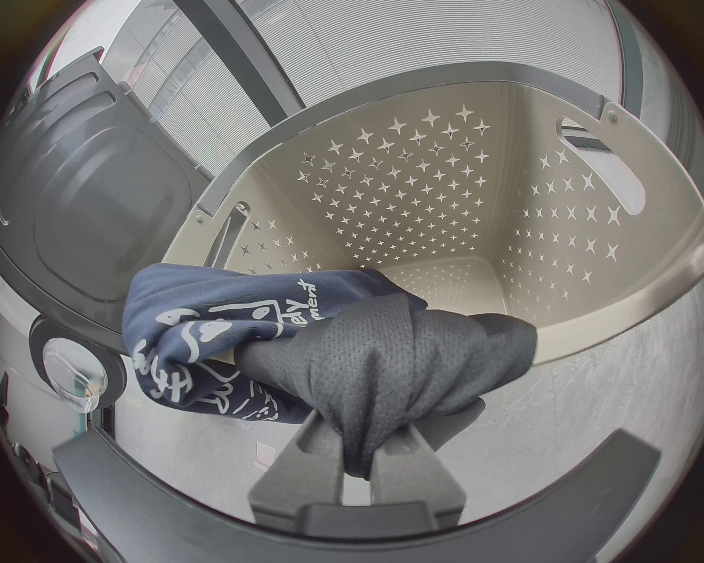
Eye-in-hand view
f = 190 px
**How far into the scene is the blue shirt at pixel (198, 323), counting from the camera?**
7.2 centimetres.

**Depth to the point at (423, 122), please.**
17.2 centimetres.

**what is distance of the point at (238, 385) to the camera**
10.2 centimetres.

**Range to the point at (340, 247)?**
37.4 centimetres.

**I'd like the distance from the camera to the point at (357, 162).**
22.8 centimetres.

**When you look at this photo, can you tell me which of the two, the point at (421, 156) or the point at (411, 262), is positioned farther away from the camera that took it?**
The point at (411, 262).

**Distance from camera to the point at (182, 283): does it exceed 4 centimetres? Reply YES or NO.**
YES.

**Between the blue shirt at pixel (198, 323) and the point at (421, 156), how far is it?**
27.7 centimetres.

